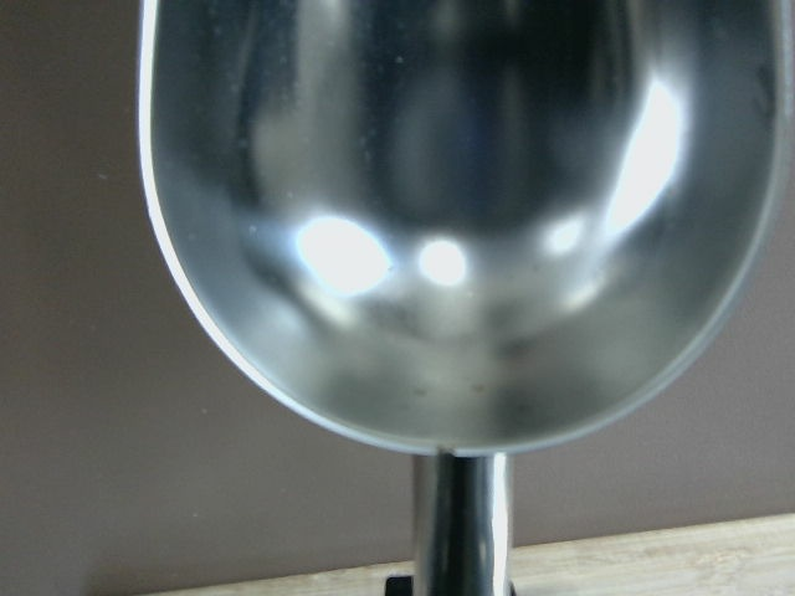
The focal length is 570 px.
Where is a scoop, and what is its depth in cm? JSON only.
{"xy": [462, 226], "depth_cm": 13.9}
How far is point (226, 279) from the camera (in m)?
0.11
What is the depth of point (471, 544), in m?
0.10
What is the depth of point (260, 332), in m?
0.11
